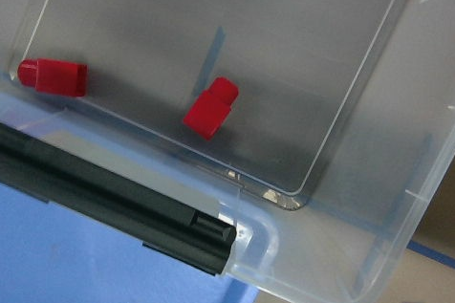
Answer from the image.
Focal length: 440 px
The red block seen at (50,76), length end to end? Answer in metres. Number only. 0.06
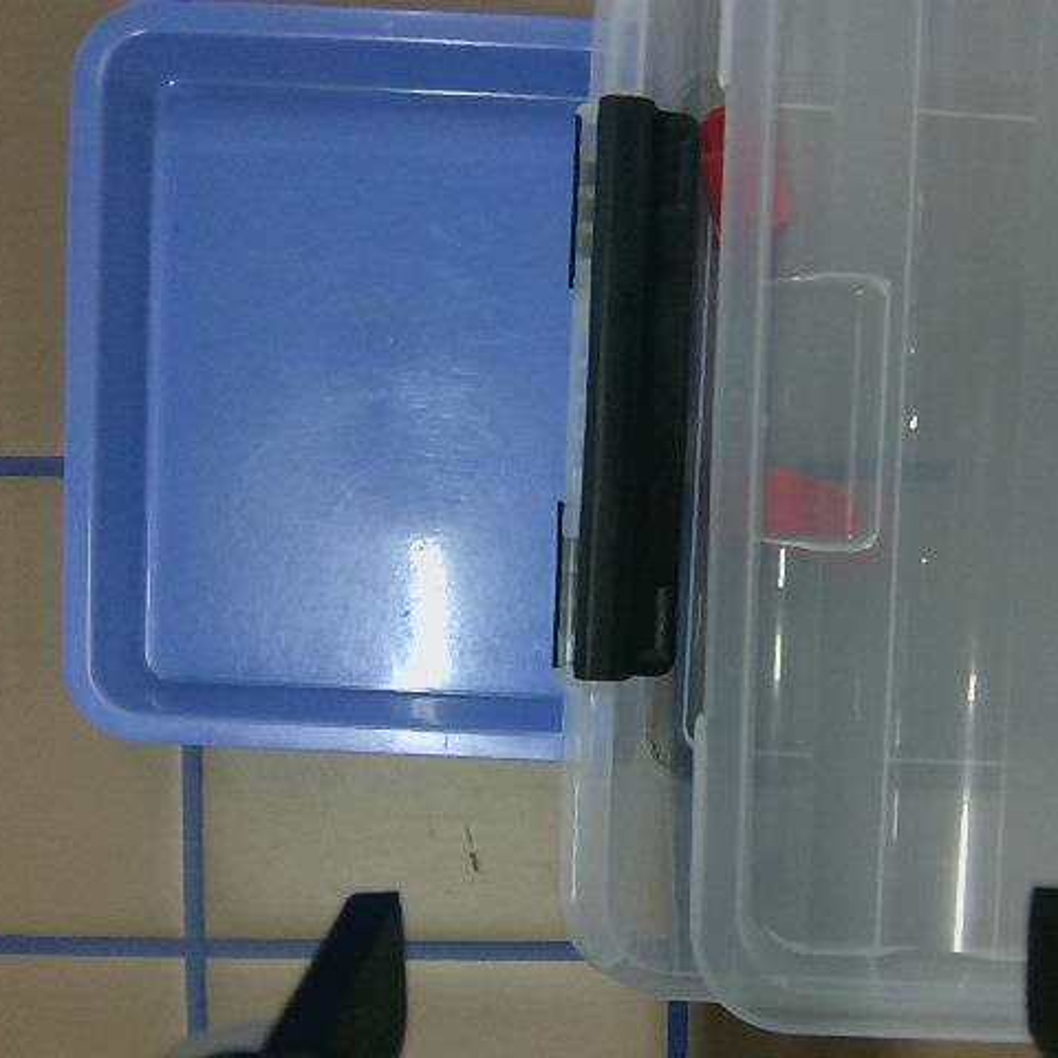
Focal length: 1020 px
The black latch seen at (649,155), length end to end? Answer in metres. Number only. 0.18
